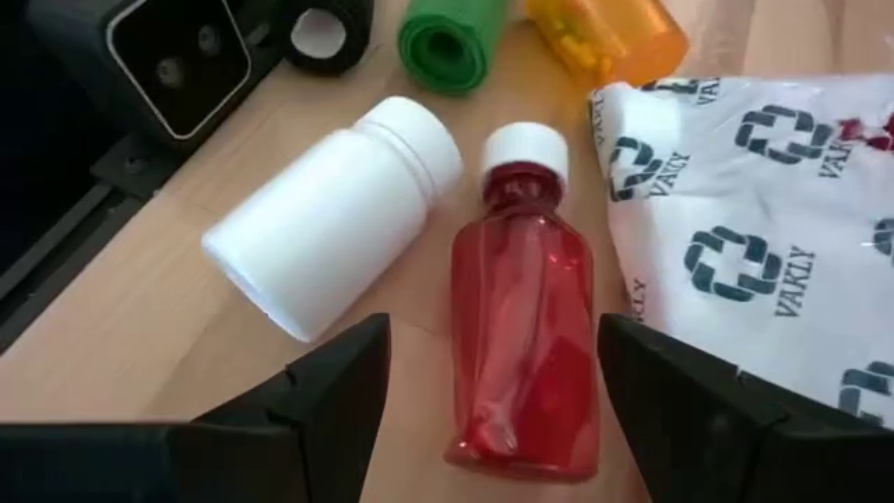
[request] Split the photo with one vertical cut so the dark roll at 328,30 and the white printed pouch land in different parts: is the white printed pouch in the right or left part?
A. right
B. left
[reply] A. right
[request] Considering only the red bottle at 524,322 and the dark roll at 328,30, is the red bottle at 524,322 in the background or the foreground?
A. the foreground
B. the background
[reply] A. the foreground
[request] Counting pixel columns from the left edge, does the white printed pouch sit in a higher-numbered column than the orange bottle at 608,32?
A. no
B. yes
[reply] B. yes
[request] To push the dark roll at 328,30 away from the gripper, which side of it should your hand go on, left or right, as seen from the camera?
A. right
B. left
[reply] A. right
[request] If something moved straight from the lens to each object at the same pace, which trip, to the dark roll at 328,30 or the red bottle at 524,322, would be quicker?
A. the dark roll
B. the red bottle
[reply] B. the red bottle
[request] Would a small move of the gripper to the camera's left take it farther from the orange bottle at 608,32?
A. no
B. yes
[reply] B. yes
